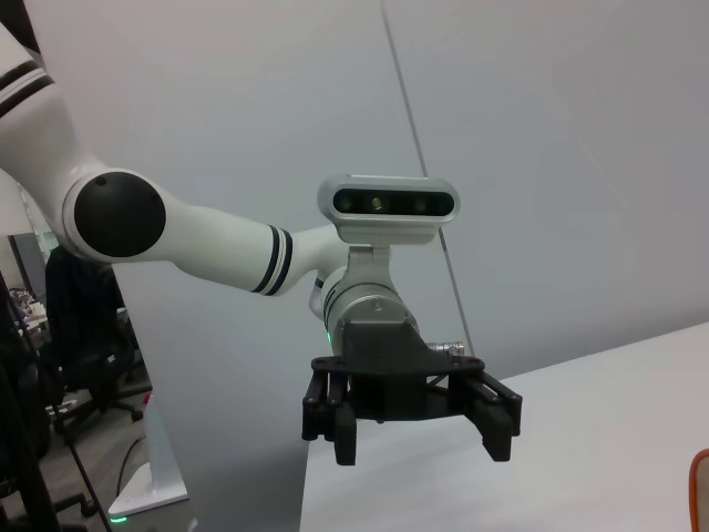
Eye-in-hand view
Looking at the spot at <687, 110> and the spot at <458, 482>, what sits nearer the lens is the spot at <458, 482>.
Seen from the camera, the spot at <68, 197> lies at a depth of 46.5 cm.
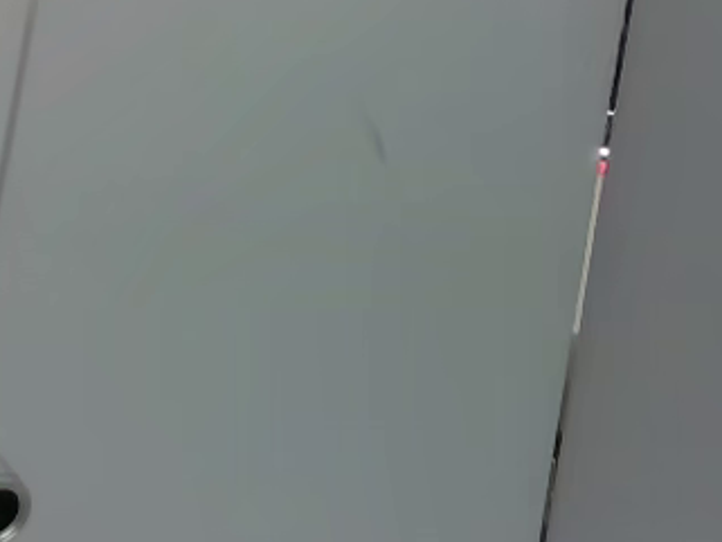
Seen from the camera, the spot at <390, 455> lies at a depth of 95.6 cm.
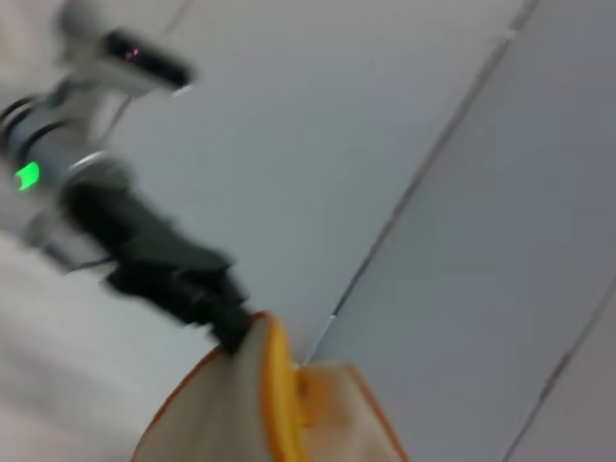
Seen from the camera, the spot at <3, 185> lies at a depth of 78.0 cm.
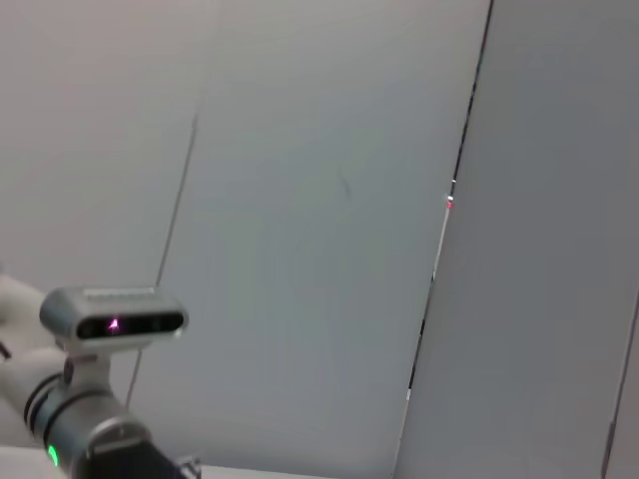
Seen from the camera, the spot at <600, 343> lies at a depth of 68.0 cm.
